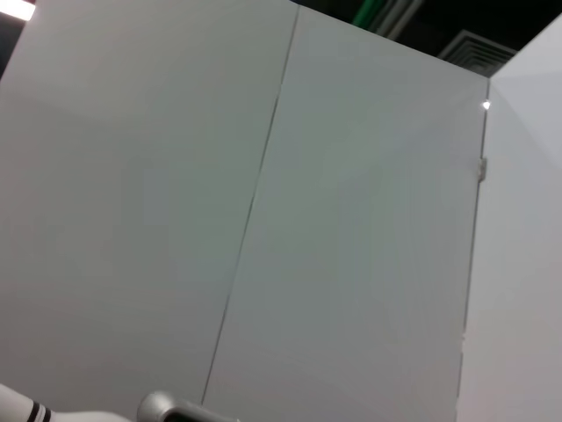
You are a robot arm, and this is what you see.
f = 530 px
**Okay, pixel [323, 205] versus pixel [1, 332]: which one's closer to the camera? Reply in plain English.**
Of the two, pixel [323, 205] and pixel [1, 332], the one nearest the camera is pixel [1, 332].

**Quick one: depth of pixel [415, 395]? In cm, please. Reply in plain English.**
The camera depth at pixel [415, 395] is 83.0 centimetres.

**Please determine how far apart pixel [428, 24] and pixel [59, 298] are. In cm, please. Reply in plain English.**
The 3D distance between pixel [428, 24] and pixel [59, 298] comes to 203.0 centimetres.

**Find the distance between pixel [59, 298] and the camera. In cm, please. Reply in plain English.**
From the lens, pixel [59, 298] is about 71.8 centimetres away.

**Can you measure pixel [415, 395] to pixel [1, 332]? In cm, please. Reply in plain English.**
The actual distance between pixel [415, 395] and pixel [1, 332] is close to 59.8 centimetres.

